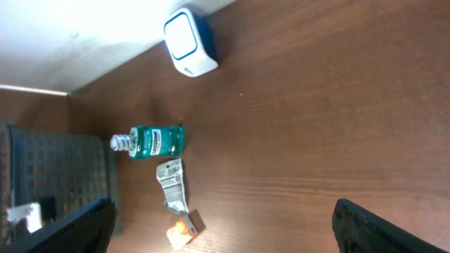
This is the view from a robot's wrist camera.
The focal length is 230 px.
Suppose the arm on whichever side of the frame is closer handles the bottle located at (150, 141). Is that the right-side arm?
no
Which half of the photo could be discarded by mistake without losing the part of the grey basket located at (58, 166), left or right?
right
